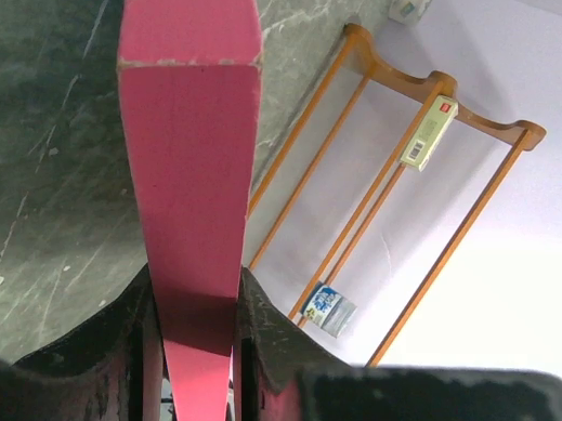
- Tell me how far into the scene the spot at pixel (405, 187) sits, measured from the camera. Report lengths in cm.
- 90.0 cm.
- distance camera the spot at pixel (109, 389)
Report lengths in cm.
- 6.6 cm.
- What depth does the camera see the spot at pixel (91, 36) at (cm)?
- 32.5 cm.
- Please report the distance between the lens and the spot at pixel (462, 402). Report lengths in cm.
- 3.4 cm.
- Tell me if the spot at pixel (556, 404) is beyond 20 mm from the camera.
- Yes.
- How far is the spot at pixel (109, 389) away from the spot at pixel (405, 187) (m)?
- 0.873 m.
